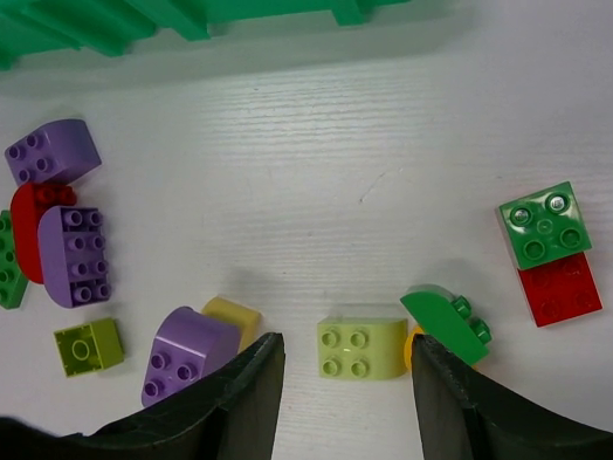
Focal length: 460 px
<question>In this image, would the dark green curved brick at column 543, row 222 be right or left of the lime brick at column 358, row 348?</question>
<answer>right</answer>
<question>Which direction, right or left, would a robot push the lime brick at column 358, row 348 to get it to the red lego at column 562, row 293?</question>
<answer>right</answer>
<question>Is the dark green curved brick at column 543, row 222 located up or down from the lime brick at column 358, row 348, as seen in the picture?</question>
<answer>up</answer>
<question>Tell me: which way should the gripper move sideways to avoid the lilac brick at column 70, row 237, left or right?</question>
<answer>right</answer>
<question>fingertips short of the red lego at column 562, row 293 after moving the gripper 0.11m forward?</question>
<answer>no</answer>
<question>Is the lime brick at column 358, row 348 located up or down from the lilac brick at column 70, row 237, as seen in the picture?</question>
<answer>down</answer>
